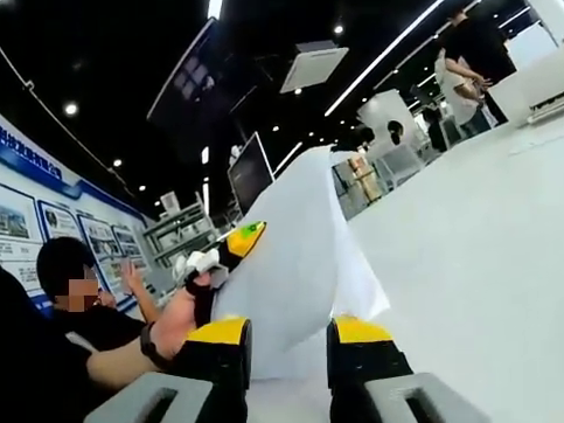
Q: In this picture, how far from the camera is the monitor at pixel <252, 167>?
A: Somewhere near 33.5 inches.
Q: Estimate the distance from the camera to the point at <94, 174>.
A: 112.5 inches, roughly.
Q: delta depth the point at <277, 4> vs the point at <382, 363>?
A: 76.7 inches behind.
Q: distance from camera to the point at <172, 356>?
A: Estimated at 9.9 inches.
Q: Estimate the camera's range to the point at <224, 60>.
A: The point at <224, 60> sits about 28.4 inches away.
